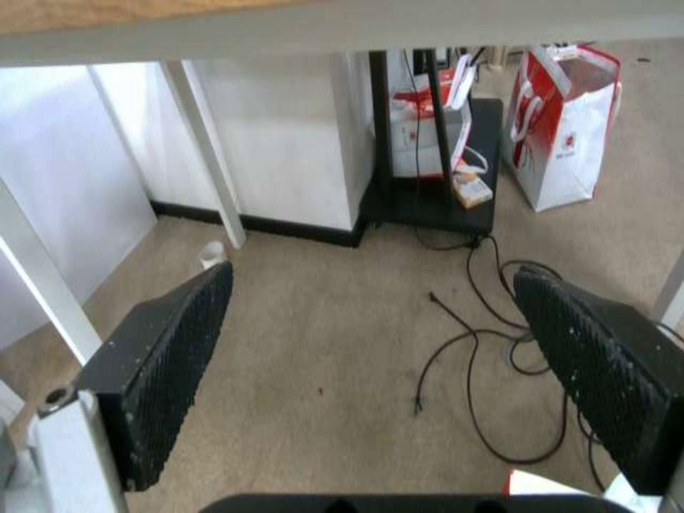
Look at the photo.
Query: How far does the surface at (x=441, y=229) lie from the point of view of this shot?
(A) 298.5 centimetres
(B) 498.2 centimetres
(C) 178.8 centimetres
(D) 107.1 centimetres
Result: D
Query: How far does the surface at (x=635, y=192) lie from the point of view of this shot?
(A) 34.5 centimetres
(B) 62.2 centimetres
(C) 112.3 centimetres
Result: C
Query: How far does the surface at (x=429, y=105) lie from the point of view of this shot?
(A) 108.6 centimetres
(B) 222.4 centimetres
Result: A
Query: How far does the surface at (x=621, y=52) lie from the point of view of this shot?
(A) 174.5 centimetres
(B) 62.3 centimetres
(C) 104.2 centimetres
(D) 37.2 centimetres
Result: A
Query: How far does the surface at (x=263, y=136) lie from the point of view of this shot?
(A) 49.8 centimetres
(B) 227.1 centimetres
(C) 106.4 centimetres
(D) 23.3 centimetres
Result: C
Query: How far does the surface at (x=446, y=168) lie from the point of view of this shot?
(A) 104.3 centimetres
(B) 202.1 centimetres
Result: A
